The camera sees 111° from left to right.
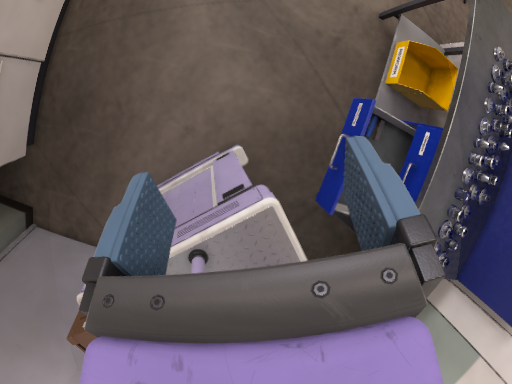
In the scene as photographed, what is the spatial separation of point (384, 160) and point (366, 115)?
1.078 ft

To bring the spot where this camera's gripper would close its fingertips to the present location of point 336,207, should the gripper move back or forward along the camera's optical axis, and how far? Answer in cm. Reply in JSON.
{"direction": "forward", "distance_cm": 95.2}

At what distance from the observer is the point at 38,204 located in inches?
54.64

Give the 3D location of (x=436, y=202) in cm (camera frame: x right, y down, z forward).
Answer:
(69.9, 4.1, 85.8)

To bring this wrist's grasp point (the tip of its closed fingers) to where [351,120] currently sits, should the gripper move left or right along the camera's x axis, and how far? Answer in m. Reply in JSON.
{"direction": "right", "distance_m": 0.400}

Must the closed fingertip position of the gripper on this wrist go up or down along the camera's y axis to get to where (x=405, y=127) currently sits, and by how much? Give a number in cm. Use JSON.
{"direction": "up", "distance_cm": 28.6}

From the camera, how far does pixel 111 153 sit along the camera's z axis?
1.400 m

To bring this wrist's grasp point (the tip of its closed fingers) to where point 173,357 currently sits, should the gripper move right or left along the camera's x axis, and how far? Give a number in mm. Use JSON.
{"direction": "left", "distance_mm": 17}

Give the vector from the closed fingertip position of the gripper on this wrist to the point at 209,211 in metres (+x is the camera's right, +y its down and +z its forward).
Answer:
(-0.131, 0.060, 0.616)

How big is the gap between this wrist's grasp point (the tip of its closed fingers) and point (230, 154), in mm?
1156

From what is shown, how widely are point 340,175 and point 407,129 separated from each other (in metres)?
0.426

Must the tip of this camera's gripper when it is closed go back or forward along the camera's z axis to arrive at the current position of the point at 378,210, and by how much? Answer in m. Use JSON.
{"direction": "back", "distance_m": 0.047}

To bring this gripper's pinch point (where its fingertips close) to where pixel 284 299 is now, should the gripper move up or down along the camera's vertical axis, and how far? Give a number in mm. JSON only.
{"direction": "down", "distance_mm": 30}

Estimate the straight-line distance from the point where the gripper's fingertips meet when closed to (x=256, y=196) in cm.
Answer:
55.1

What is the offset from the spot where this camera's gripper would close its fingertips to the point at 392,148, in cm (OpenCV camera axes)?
(65.8, -20.4, 100.9)

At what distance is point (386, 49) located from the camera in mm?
1475

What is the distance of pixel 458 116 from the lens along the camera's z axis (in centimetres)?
75.5

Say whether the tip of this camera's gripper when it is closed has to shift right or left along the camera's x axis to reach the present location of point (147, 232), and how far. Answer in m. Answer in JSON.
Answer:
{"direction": "left", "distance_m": 0.046}

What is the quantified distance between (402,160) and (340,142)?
38.9 cm

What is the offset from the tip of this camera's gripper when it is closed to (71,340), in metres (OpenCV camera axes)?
(-0.491, 0.402, 0.375)
